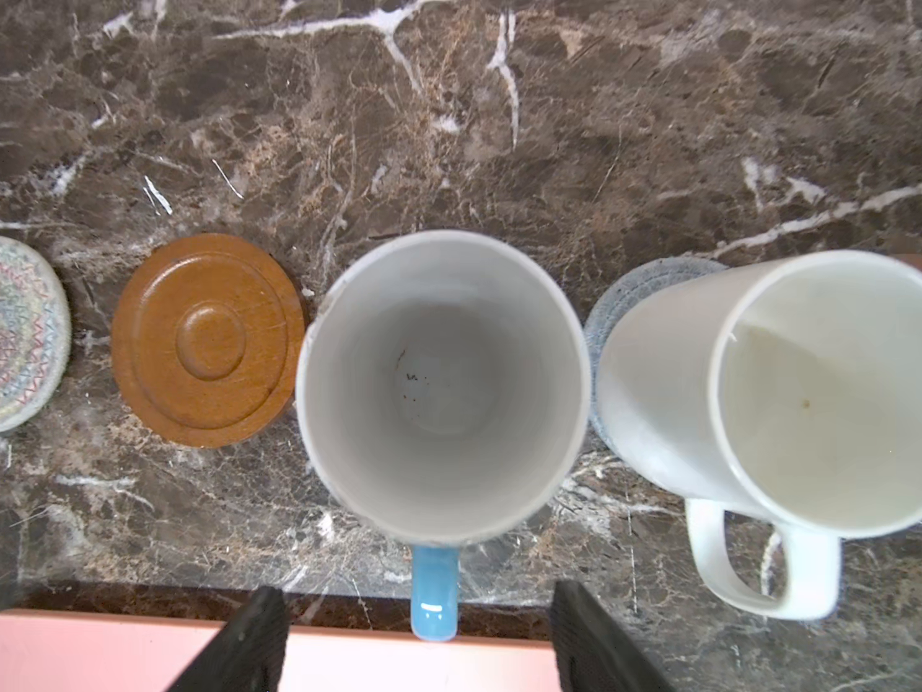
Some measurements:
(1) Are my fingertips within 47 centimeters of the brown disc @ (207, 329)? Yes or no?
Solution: Yes.
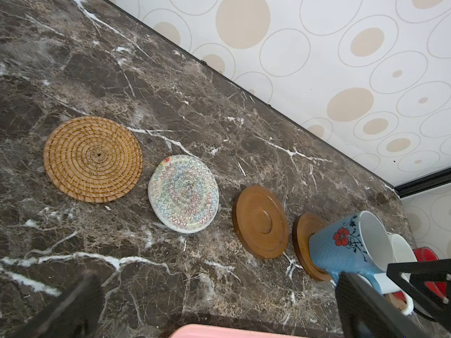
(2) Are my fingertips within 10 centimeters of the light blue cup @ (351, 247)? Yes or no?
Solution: No.
